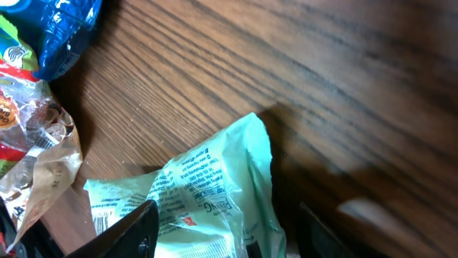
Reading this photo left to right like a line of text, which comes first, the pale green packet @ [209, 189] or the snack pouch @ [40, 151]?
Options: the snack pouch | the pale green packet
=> the snack pouch
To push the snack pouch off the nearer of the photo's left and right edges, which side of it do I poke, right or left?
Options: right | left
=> right
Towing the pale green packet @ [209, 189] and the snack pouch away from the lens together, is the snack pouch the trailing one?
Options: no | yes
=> no
